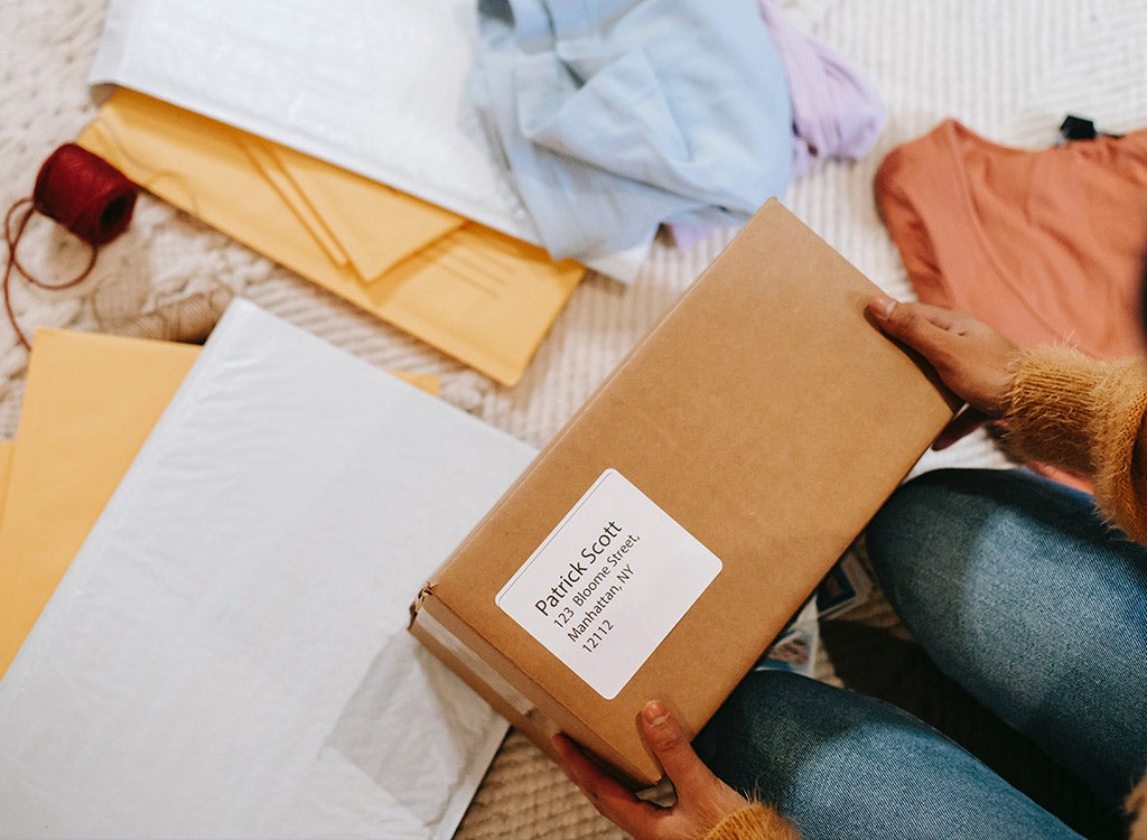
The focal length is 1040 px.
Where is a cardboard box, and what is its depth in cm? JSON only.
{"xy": [686, 503], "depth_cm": 52.5}
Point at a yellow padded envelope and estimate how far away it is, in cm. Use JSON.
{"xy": [346, 233], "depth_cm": 79.0}
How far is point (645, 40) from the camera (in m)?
0.774
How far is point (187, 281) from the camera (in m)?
0.799
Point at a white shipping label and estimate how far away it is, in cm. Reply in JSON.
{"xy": [609, 585], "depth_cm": 51.1}
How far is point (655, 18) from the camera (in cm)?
77.9
